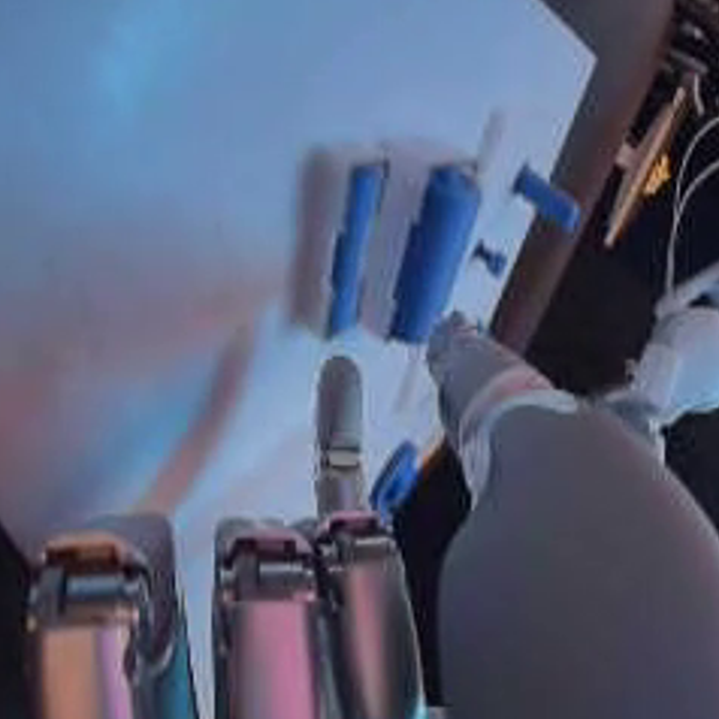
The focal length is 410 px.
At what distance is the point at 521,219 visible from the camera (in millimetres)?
308

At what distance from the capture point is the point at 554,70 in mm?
218

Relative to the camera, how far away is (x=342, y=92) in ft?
0.387

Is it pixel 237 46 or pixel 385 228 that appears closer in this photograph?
pixel 237 46

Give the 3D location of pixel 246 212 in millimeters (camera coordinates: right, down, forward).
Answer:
(-32, -34, 113)

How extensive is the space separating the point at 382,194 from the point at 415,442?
28.2cm

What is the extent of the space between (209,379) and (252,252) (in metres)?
0.036

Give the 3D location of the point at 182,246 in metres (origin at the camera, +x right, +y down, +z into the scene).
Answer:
(-0.046, -0.025, 0.101)

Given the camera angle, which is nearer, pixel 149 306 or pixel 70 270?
pixel 70 270

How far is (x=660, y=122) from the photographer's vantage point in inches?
46.42

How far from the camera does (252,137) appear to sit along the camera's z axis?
0.337ft

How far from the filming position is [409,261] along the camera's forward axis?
158mm

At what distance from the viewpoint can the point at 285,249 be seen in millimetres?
132

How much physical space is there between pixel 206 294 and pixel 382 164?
62 millimetres

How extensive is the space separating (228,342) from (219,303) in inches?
0.54

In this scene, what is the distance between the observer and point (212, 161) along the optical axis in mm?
97

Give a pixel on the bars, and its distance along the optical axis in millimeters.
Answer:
(433,252), 154 millimeters

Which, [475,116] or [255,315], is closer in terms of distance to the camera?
[255,315]
